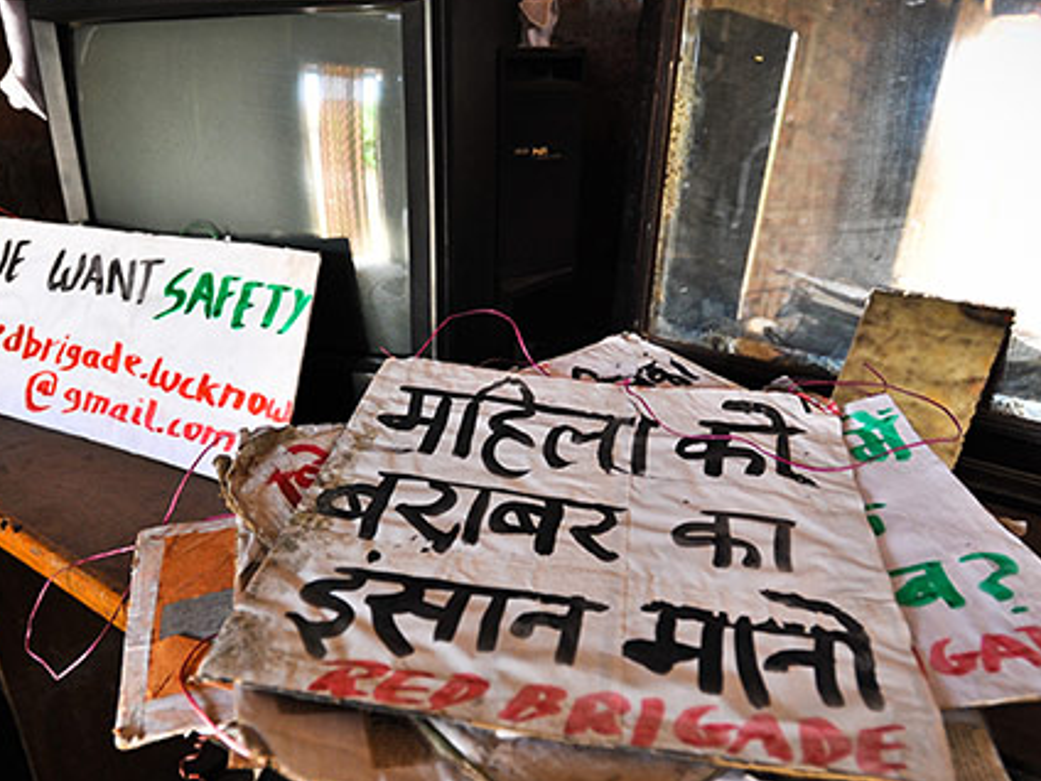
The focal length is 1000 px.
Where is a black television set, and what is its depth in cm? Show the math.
Position in the image: (303, 133)
Edges: (33, 35), (494, 207)
Span in pixels = √((494 − 33)² + (207 − 35)²) = 492 px
True span ≈ 55.2 cm
Depth = focal length × true span / span in pixels = 1000 × 55.2 / 492 = 112.2 cm
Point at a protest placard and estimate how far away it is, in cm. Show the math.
Position in the image: (600, 575)
Edges: (290, 524), (902, 627)
Span in pixels = √((902 − 290)² + (627 − 524)²) = 621 px
True span ≈ 46.5 cm
Depth = focal length × true span / span in pixels = 1000 × 46.5 / 621 = 74.9 cm
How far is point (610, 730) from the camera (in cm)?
64.8
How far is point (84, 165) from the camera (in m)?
1.319
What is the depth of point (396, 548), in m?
0.774
